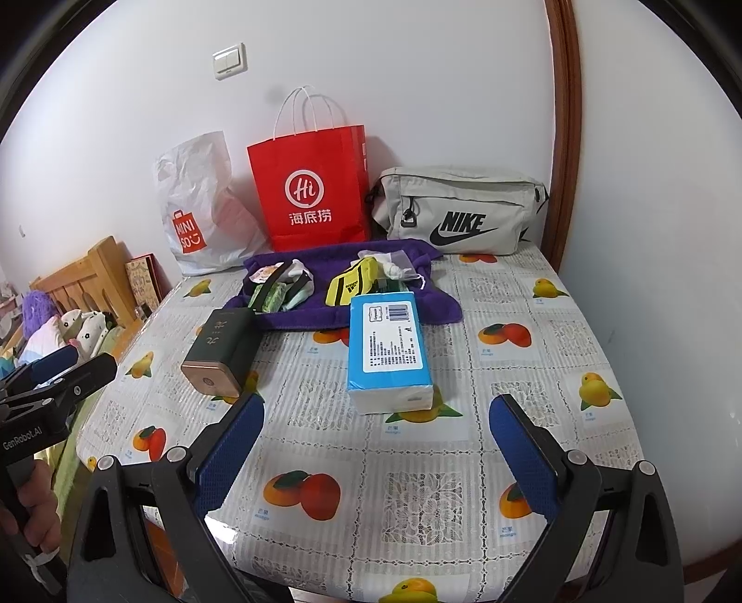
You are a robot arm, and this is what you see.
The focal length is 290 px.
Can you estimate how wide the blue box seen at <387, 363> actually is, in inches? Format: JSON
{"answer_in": 3.3}
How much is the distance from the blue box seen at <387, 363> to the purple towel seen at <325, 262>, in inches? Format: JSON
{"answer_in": 13.4}
